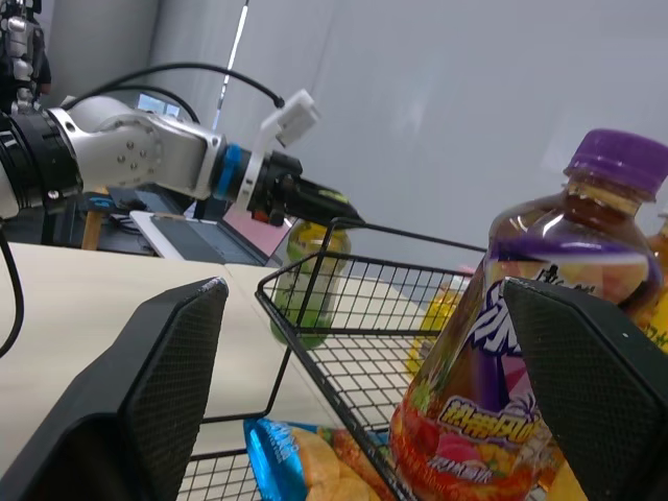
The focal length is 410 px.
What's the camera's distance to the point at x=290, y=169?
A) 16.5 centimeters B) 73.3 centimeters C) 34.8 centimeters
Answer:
C
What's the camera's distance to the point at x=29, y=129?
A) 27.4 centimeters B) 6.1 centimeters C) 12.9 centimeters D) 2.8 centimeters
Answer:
A
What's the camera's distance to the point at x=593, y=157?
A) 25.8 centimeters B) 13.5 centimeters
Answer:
B
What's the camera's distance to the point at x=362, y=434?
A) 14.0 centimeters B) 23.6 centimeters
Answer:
A
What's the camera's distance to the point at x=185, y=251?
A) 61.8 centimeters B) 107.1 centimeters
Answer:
B
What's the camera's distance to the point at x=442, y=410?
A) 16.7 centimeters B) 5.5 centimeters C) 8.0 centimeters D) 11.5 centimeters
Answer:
A
